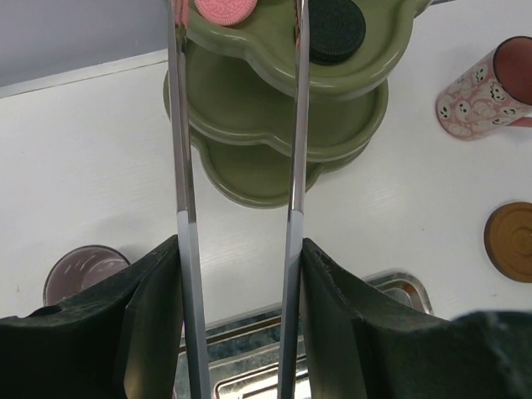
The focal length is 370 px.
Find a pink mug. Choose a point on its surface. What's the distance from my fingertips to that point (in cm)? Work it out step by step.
Where the fingertips would meet: pixel (244, 242), depth ≈ 14.9 cm
Pink mug: pixel (482, 90), depth ≈ 42.8 cm
Forward = object depth − fingertip depth = 42.8 − 14.9 = 27.9 cm
Right of the fingertips ≈ 27.3 cm
Down from the fingertips ≈ -14.8 cm
Straight-line distance = √(forward² + right² + down²) = √(27.9² + 27.3² + (-14.8)²) = 41.7 cm
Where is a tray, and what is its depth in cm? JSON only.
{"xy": [257, 41], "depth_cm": 23.7}
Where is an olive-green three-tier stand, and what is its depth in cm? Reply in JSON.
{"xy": [239, 55], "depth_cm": 24.5}
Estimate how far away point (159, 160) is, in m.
0.470
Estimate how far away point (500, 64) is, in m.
0.434
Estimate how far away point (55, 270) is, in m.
0.351
